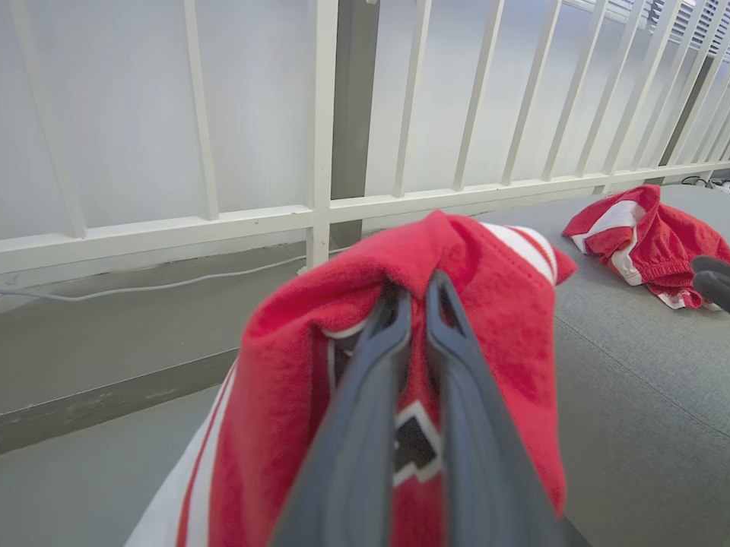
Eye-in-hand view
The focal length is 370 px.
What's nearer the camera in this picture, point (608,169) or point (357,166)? Point (357,166).
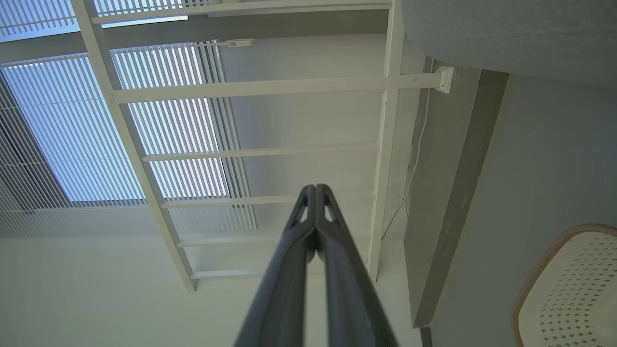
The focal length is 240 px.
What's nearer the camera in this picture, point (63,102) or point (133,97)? Point (133,97).
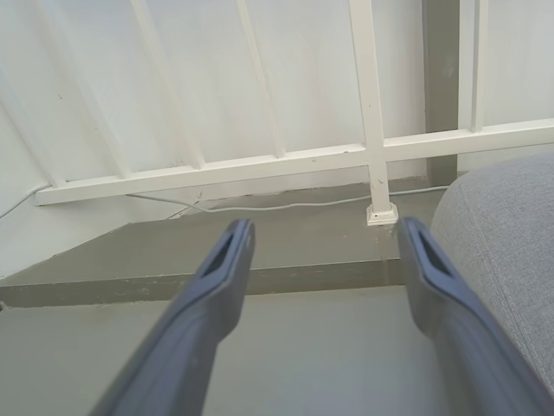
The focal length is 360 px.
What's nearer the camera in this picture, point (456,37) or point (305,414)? Point (305,414).
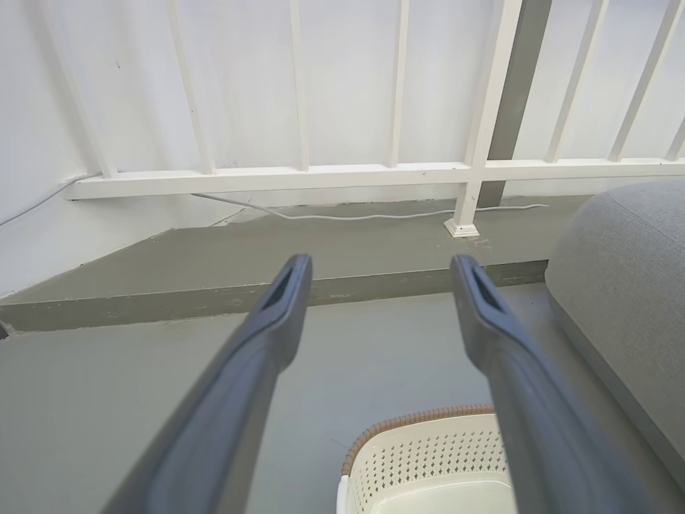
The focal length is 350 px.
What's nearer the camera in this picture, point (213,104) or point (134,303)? Point (134,303).
